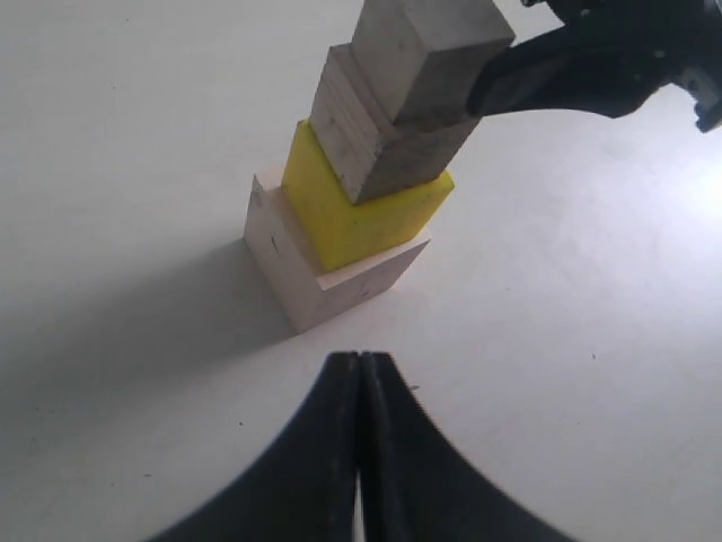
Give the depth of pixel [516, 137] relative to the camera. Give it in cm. 50 cm
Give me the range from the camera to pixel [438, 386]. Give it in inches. 15 in
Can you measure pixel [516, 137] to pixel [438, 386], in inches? 10 in
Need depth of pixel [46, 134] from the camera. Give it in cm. 39 cm
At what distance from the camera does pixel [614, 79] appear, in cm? 21 cm
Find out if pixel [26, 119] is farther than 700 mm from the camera no
